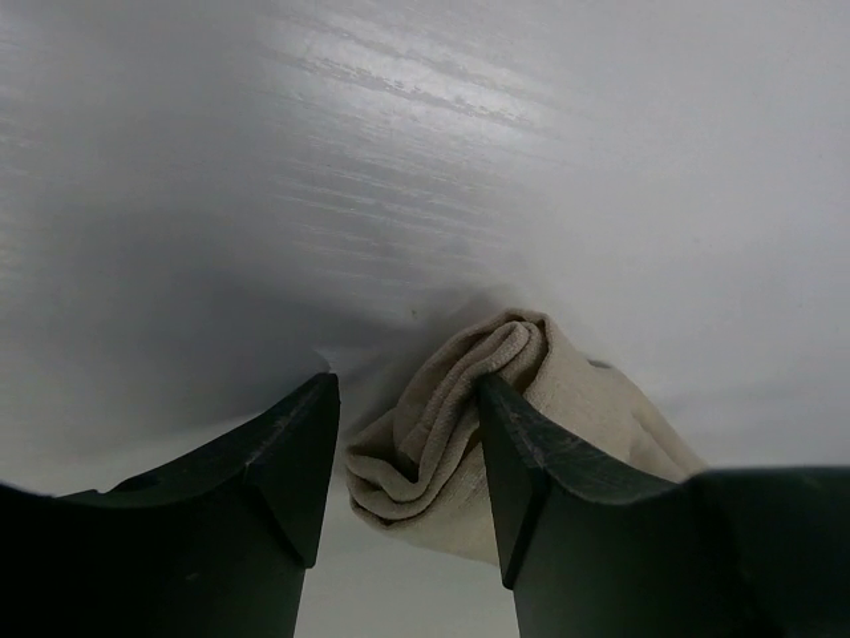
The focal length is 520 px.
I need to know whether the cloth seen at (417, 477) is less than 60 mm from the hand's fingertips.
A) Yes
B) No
A)
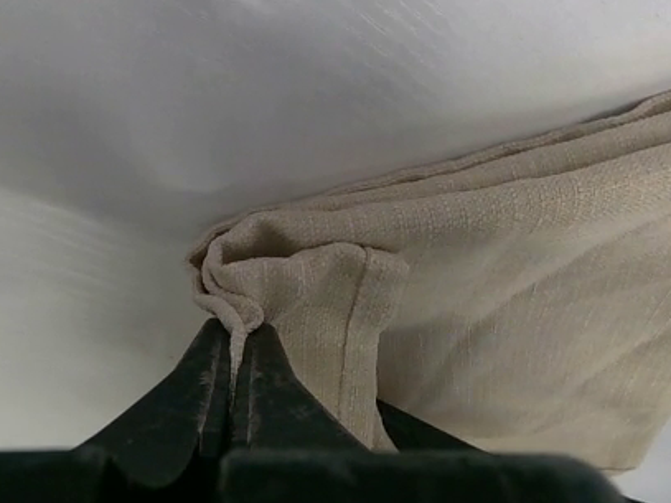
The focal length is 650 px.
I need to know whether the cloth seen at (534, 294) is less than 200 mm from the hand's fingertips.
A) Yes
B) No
A)
